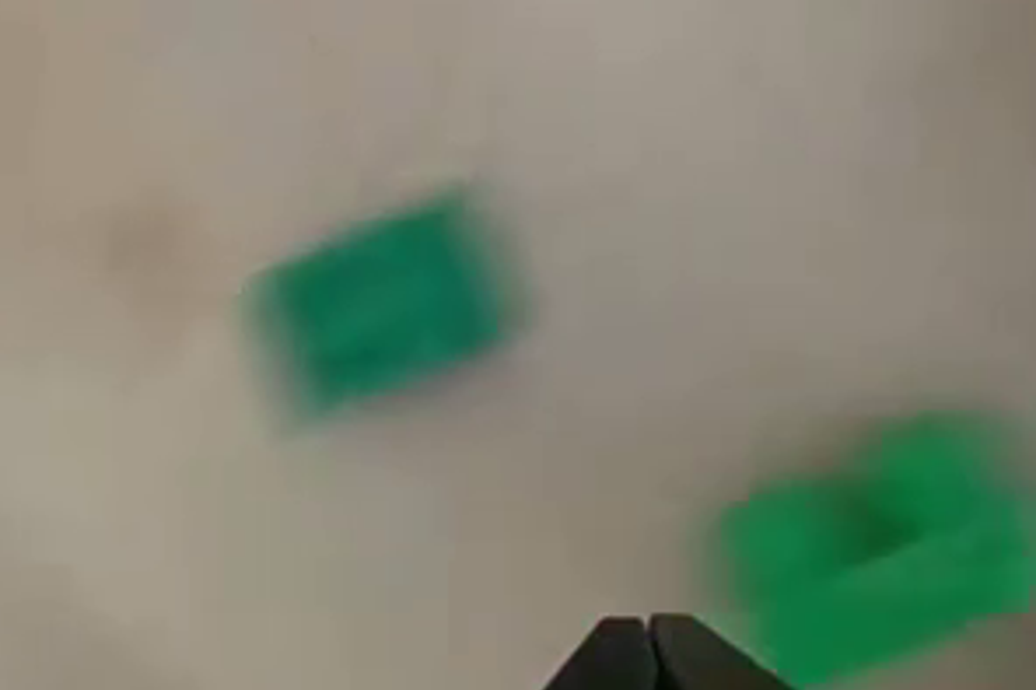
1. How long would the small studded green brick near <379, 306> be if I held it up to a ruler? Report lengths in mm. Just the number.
51
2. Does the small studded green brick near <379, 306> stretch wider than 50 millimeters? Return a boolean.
false
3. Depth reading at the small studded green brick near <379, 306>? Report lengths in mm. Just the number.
238
